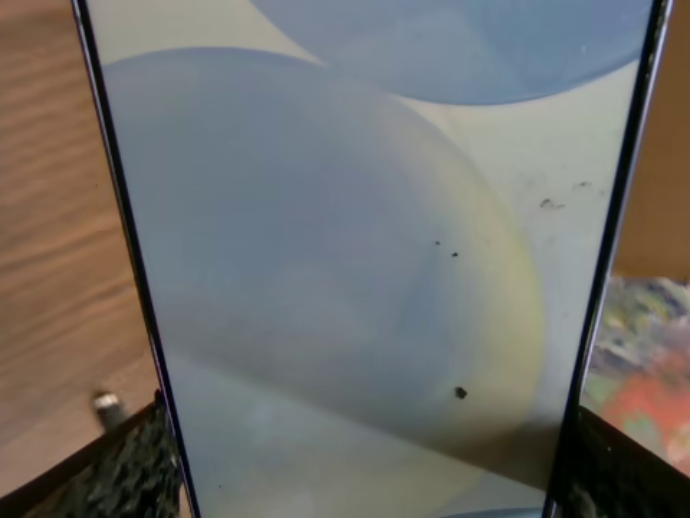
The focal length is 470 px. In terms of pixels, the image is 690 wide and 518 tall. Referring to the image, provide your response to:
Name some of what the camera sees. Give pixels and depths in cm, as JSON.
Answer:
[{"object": "screen", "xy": [374, 259], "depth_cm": 7.3}]

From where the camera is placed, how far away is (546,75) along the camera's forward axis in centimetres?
6.1

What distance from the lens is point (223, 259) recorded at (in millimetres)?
75

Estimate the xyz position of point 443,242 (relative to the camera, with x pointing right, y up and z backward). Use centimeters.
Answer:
(1.5, 0.3, -7.1)

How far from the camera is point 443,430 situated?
0.085 metres

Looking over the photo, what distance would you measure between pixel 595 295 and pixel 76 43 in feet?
0.870

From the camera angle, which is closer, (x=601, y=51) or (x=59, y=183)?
(x=601, y=51)

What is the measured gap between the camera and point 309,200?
2.78 inches

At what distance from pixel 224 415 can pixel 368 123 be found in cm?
5.7

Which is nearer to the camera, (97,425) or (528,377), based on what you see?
(528,377)

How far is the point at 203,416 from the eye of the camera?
0.284 feet

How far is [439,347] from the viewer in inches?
3.07

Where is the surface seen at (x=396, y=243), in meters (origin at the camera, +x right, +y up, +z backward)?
(0.008, 0.002, -0.072)

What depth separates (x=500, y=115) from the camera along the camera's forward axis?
6.4 cm

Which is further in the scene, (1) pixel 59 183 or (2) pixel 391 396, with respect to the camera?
(1) pixel 59 183

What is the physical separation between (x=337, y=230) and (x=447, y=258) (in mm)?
18

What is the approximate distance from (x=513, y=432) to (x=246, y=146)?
67mm

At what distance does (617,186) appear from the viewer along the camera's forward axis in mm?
66
